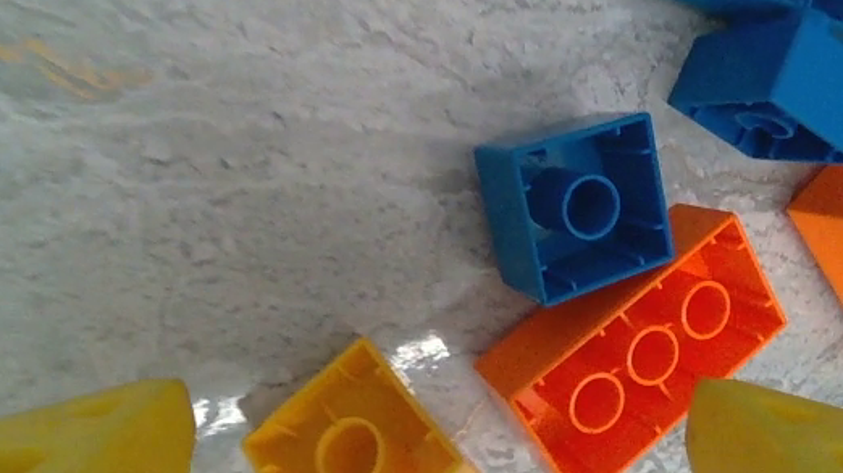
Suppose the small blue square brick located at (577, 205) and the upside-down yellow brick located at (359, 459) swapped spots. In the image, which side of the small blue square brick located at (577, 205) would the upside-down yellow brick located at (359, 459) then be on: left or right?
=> right
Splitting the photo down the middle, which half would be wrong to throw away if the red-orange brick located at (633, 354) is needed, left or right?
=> right
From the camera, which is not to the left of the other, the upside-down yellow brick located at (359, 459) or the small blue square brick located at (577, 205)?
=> the small blue square brick
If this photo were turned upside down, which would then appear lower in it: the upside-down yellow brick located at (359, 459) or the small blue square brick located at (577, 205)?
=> the small blue square brick
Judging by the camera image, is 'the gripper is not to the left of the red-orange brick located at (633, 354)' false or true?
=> false
